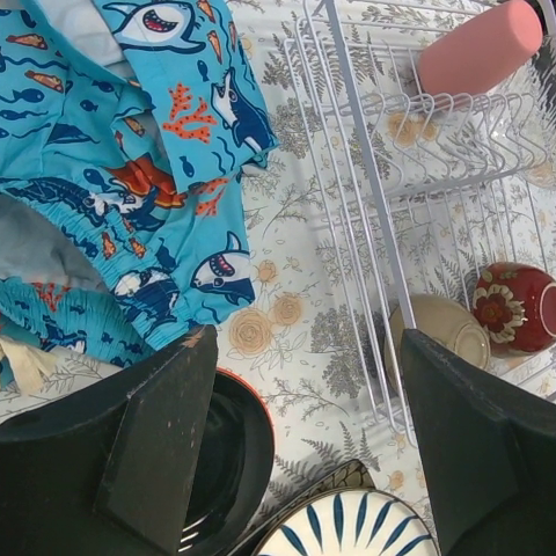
If this photo were printed and then turned round through a full circle, which side would the pink cup be on, right or left? Format: JSON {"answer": "right"}
To lose sight of the pink cup as quickly as possible by panning, which way should the camera go, left or right? Format: JSON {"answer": "left"}
